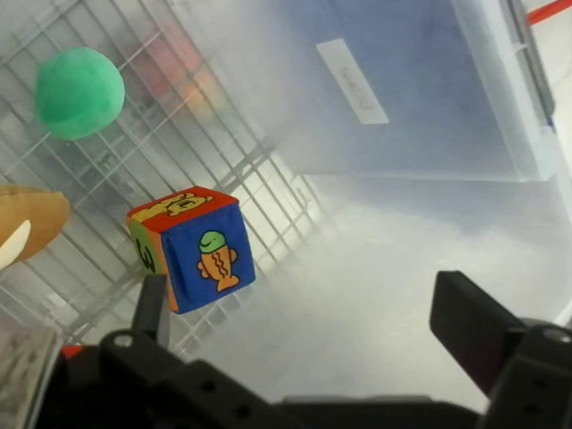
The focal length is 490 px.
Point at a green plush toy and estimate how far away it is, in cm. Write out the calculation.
Location: (80, 82)
Edge pixels: (39, 119), (115, 67)
Apparent size = √((115 − 39)² + (119 − 67)²) = 92 px
True size ≈ 6.4 cm
Distance = focal length × true size ÷ apparent size = 490 × 6.4 ÷ 92 = 34.1 cm
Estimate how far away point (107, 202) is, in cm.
42.7
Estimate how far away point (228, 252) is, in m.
0.376
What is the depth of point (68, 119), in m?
0.336
